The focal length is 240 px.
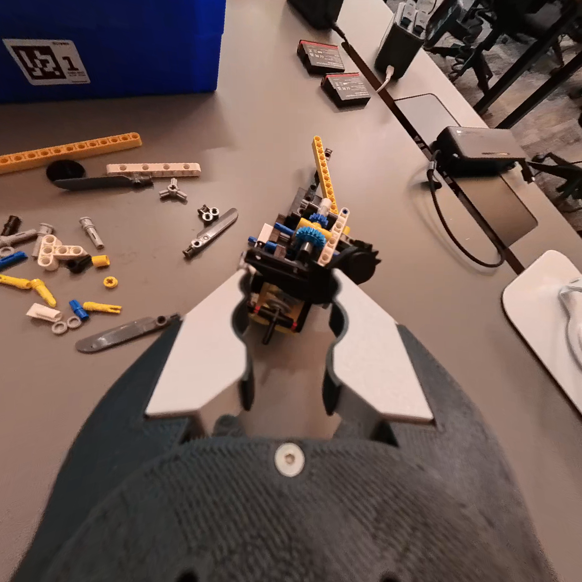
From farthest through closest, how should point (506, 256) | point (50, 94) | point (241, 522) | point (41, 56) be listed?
point (506, 256) → point (50, 94) → point (41, 56) → point (241, 522)

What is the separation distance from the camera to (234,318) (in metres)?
0.094

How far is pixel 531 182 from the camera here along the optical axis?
37.9cm

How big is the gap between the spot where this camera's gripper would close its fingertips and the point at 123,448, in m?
0.116

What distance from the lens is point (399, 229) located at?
0.270m

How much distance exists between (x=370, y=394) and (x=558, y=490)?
0.303m

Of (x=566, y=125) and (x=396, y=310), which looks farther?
(x=566, y=125)

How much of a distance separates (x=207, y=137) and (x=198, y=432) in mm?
263

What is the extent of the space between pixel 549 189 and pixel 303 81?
2317 millimetres

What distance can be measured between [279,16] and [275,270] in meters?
0.415

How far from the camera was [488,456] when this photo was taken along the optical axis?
0.054m

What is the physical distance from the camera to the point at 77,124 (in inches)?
8.15

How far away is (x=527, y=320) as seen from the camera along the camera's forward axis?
0.271 metres

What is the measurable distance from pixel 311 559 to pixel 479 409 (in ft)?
0.832

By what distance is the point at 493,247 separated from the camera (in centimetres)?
30.3

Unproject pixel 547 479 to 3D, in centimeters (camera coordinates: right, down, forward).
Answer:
(23.0, 16.8, 21.8)

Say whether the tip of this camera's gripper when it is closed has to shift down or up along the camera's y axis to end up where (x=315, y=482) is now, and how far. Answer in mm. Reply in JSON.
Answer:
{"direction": "down", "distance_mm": 51}

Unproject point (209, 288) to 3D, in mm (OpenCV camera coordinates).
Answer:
(-65, -2, 193)

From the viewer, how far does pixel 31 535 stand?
12.6cm

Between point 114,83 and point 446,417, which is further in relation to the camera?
point 114,83

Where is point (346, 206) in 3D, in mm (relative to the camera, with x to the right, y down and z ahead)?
(59, -90, 261)

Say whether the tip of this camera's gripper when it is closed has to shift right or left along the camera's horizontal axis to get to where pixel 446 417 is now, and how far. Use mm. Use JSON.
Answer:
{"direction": "right", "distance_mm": 39}

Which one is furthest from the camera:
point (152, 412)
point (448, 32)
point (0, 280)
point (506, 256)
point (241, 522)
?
point (448, 32)

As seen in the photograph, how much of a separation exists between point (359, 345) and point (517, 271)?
1.122 ft

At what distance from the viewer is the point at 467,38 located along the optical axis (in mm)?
2170

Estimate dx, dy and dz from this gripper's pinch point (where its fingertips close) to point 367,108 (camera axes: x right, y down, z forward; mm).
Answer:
(102, -229, 173)
